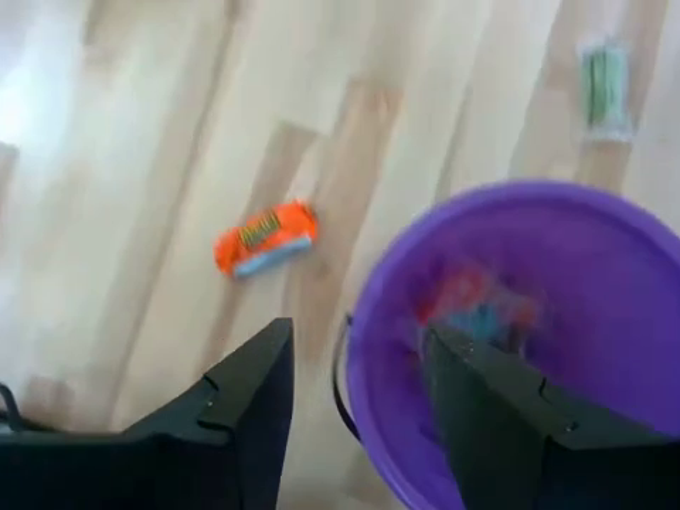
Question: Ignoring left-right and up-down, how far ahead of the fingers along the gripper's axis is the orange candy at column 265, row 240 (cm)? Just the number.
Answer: 22.2

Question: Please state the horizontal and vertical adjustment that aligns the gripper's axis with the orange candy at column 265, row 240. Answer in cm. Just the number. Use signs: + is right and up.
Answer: -4.9, -4.5

